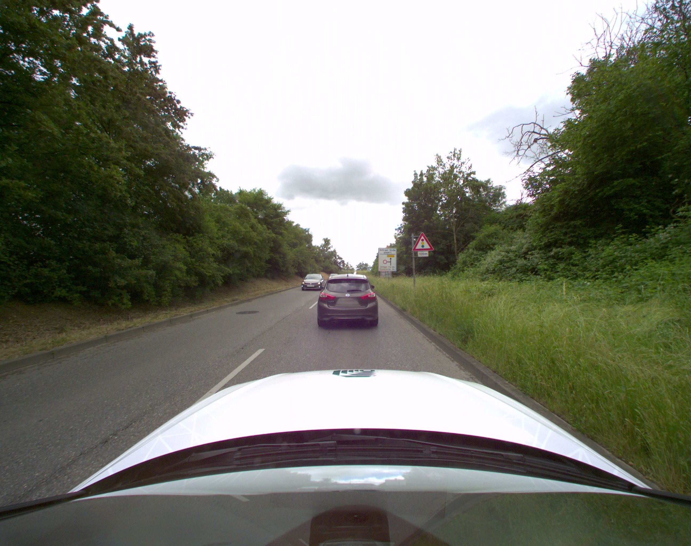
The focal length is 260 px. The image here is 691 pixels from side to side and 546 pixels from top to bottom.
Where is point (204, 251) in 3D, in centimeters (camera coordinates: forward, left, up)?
(1158, 651, 90)

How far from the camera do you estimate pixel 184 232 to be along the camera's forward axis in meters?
12.2

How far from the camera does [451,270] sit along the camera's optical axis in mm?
26385

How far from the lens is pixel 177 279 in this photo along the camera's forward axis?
1025 cm

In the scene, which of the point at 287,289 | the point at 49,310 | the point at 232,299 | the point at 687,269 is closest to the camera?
the point at 687,269

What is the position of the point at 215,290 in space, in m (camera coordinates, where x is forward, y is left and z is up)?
(14.63, 7.64, -1.08)

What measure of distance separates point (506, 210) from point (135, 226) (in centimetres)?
3620

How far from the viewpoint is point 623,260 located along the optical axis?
883cm

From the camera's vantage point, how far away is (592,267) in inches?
395

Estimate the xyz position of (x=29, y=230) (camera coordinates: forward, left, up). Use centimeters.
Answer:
(718, 893, 113)

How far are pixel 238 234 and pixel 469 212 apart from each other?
2730cm

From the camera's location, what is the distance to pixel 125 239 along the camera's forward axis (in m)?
8.40

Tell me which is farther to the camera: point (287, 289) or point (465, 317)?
point (287, 289)

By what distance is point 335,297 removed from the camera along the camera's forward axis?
23.0 ft

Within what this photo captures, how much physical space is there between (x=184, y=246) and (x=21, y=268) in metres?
4.88

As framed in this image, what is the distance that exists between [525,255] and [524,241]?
1279mm

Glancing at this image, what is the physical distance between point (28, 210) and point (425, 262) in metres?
29.9

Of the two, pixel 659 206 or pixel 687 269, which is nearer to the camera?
pixel 687 269

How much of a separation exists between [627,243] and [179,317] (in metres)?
17.1

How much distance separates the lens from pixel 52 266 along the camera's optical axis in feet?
23.0

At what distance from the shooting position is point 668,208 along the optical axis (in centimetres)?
960

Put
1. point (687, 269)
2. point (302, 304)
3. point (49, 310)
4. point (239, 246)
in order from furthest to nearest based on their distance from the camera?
1. point (239, 246)
2. point (302, 304)
3. point (49, 310)
4. point (687, 269)
